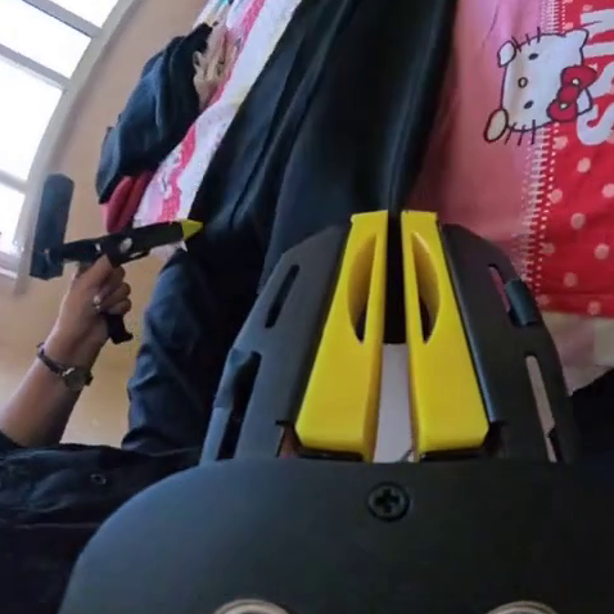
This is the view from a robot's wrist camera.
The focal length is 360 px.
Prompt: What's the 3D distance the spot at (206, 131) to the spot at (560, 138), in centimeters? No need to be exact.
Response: 50 centimeters

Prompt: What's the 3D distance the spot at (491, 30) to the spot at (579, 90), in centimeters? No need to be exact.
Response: 9 centimeters

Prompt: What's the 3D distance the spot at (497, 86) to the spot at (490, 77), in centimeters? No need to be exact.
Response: 1 centimeter

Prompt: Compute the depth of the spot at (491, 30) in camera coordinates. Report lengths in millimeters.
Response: 172 millimeters

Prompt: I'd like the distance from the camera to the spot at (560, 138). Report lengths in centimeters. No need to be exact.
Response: 14 centimeters

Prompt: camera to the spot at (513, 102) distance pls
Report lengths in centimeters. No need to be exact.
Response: 16 centimeters

